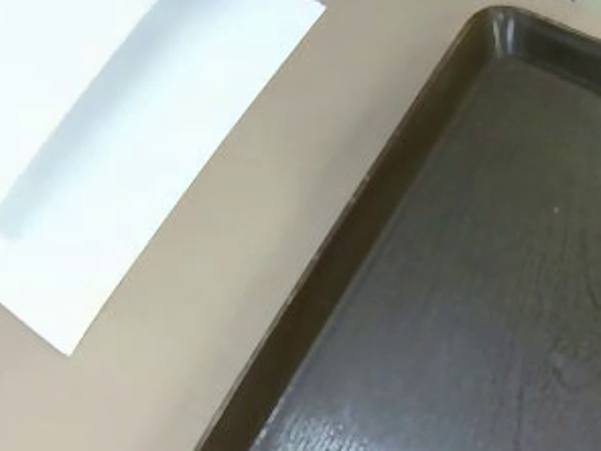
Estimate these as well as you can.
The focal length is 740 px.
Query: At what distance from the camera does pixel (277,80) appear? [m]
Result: ~0.497 metres
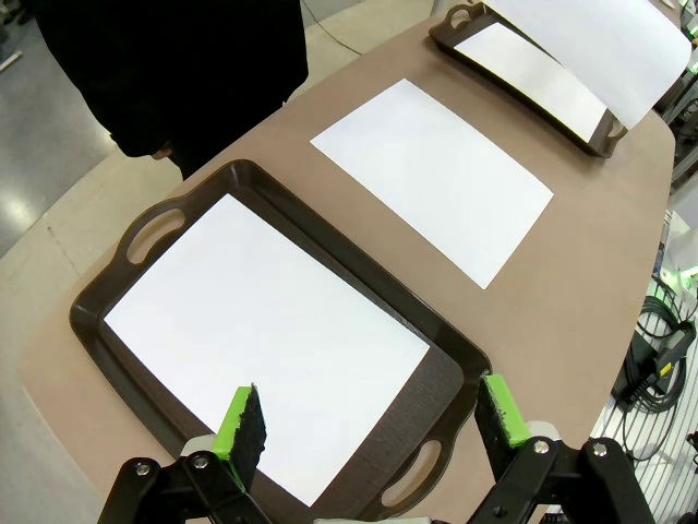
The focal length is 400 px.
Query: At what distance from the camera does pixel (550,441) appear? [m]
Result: ~0.091 metres
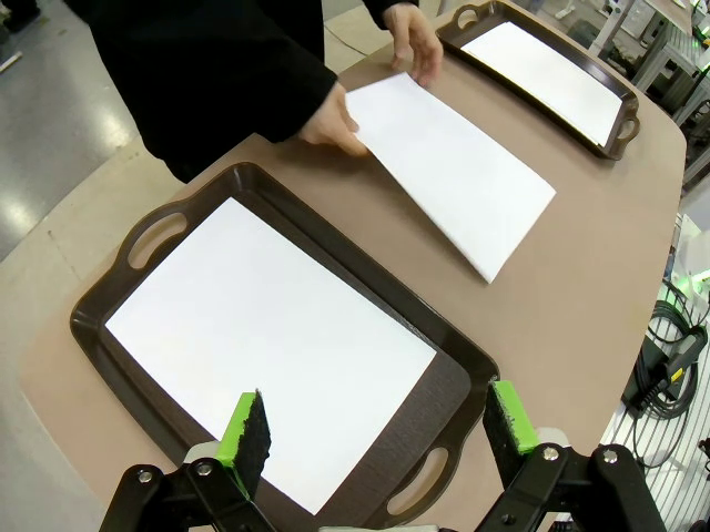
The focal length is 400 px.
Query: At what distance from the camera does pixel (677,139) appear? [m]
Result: ~0.677 metres
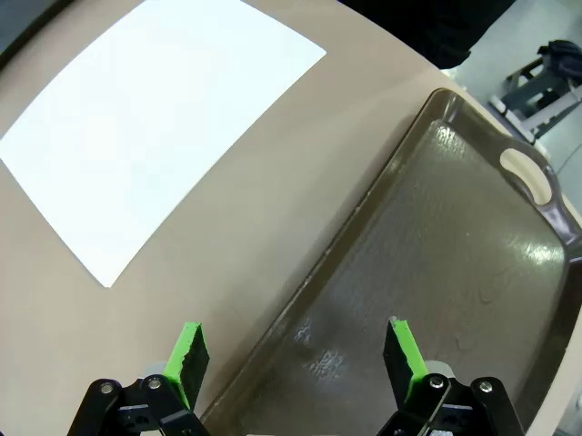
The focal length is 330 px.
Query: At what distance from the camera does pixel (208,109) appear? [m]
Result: ~0.269 metres
